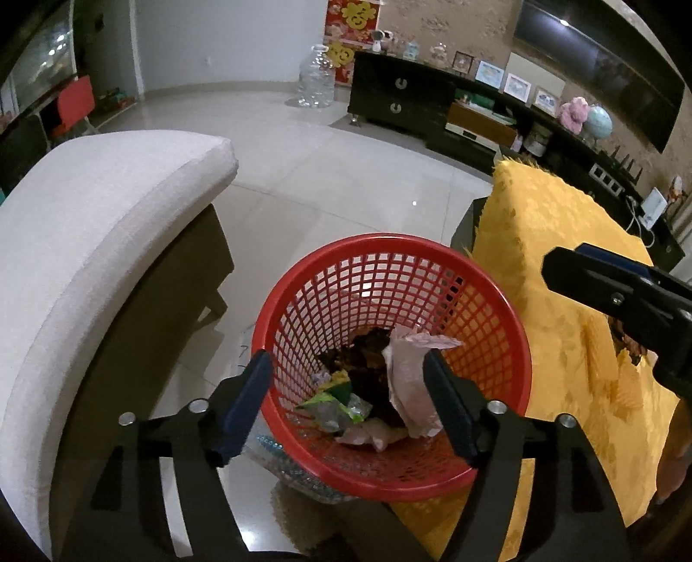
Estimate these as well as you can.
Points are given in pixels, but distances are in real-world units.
The Euclidean distance from the spot at (224, 119) to the spot at (241, 69) measures 32.0 inches.
The spot at (241, 69) appears at a camera distance of 59.5 inches.
The distance from the camera to the spot at (224, 119) minus the distance to the spot at (252, 164) comes out to 11.5 inches.
